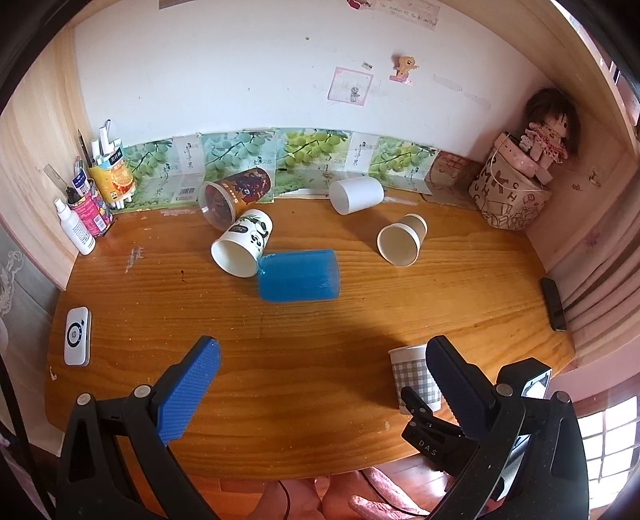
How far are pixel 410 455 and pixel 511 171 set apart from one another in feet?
1.960

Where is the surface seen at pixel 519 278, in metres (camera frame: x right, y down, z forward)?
(0.467, 0.026, 0.440)

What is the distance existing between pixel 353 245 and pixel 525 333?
406 millimetres

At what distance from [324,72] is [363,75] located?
70 millimetres

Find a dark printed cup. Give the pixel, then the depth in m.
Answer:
(236, 196), 0.348 m

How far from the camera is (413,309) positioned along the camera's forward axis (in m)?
0.359

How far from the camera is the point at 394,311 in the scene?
0.352 m

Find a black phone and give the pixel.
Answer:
(554,304)

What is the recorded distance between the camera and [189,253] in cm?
35.5

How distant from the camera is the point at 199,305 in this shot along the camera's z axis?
0.313 metres

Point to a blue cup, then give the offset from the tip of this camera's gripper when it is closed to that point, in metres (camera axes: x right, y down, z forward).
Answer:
[298,276], offset (-0.027, -0.024, 0.170)

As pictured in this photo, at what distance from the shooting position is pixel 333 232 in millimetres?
420

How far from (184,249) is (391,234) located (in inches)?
13.16

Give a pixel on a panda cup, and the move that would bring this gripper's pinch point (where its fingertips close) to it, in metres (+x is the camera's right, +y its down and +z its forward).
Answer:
(242, 248), offset (-0.104, -0.060, 0.186)

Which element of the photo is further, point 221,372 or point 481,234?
point 481,234

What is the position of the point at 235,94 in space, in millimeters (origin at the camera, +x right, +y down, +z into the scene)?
(-153, -310, 341)

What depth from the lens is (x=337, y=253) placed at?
1.305 ft

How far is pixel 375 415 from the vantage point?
26.5 centimetres

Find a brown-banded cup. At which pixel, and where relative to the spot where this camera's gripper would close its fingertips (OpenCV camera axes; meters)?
(400, 244), offset (0.126, -0.071, 0.243)

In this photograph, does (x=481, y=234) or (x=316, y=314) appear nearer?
(x=316, y=314)

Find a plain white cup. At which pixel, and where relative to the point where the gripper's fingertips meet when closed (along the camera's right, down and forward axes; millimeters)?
[356,195], offset (62, -160, 282)

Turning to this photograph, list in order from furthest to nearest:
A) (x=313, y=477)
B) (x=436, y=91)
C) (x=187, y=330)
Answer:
(x=436, y=91), (x=187, y=330), (x=313, y=477)

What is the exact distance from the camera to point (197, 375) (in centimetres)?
8.6
